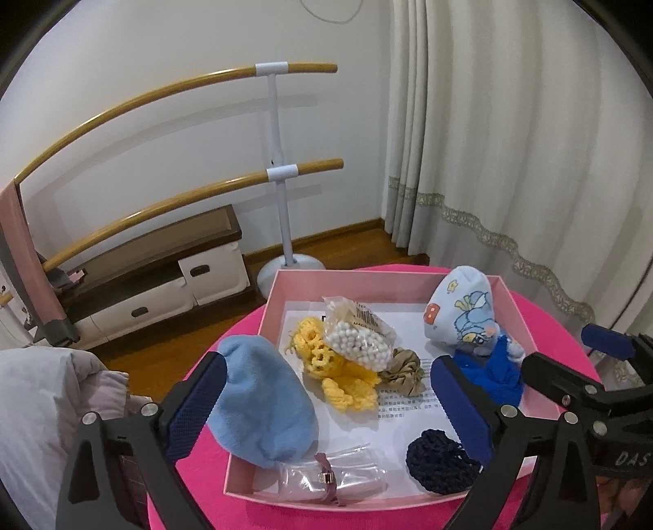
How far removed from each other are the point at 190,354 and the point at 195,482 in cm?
116.6

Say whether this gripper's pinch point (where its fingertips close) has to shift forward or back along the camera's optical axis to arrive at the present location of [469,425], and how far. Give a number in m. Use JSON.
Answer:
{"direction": "back", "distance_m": 0.050}

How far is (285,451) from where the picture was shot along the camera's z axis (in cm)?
20.0

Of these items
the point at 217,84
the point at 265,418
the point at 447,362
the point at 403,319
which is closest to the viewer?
the point at 447,362

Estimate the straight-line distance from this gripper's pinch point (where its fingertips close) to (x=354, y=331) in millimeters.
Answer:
120

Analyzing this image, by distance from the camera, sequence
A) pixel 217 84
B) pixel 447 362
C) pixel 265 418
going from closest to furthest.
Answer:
1. pixel 447 362
2. pixel 265 418
3. pixel 217 84

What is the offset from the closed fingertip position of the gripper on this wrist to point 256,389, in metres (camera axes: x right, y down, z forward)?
(-0.065, 0.059, 0.079)

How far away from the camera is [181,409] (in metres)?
0.075

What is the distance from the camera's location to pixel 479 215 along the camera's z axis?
1.105 meters

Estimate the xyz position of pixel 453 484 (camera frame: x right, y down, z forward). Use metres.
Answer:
(0.113, 0.183, 0.161)

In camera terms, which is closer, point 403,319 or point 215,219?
point 403,319

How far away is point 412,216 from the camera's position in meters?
1.523

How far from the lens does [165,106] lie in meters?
0.869

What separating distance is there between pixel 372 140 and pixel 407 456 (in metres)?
1.767

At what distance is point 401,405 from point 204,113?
4.762 feet

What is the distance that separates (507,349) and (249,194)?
1.490m

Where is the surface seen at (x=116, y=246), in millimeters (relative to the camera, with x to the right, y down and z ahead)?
(-1274, -224, 1144)

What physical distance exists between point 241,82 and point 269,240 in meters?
1.034

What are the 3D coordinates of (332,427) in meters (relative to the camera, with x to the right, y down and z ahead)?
(0.003, 0.151, 0.241)

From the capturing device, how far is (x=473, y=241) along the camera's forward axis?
1.189 metres

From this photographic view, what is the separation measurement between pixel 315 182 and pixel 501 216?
44.21 inches

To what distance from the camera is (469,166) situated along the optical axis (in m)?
1.021

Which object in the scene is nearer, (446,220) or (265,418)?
(265,418)

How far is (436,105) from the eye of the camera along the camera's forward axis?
3.246ft

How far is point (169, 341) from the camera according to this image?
1.224 m

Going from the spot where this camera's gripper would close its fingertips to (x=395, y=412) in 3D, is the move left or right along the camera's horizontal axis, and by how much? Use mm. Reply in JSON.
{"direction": "right", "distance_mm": 71}

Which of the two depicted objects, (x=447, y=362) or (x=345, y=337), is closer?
(x=447, y=362)
